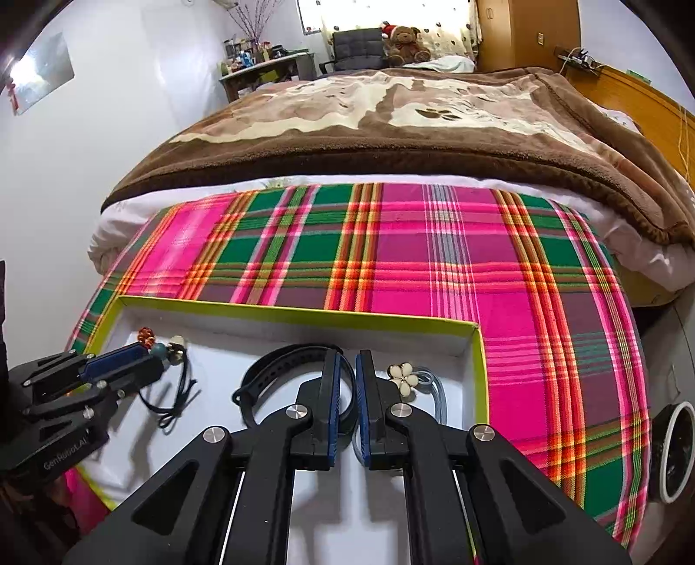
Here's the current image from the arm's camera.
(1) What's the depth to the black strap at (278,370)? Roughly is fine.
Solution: I'd estimate 6in.
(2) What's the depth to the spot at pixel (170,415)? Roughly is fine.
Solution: I'd estimate 5in.
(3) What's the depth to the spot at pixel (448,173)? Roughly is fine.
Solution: I'd estimate 13in.
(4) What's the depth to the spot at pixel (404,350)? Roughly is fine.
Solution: I'd estimate 5in.
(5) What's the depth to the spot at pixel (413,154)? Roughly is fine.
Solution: I'd estimate 13in.
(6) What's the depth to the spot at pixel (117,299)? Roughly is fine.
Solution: I'd estimate 7in.
